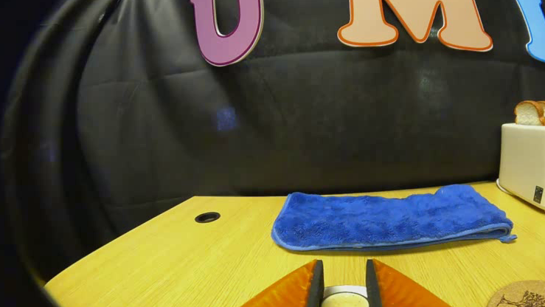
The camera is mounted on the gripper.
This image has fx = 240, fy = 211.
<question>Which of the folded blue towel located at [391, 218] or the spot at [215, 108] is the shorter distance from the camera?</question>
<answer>The folded blue towel located at [391, 218].</answer>
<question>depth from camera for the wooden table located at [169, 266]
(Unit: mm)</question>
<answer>271 mm.</answer>
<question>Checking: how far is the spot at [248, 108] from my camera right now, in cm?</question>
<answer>49.7 cm.</answer>
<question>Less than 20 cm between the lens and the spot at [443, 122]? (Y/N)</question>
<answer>N.</answer>
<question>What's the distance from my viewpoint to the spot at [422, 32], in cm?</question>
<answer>32.4 cm.</answer>
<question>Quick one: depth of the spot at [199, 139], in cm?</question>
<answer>56.1 cm.</answer>
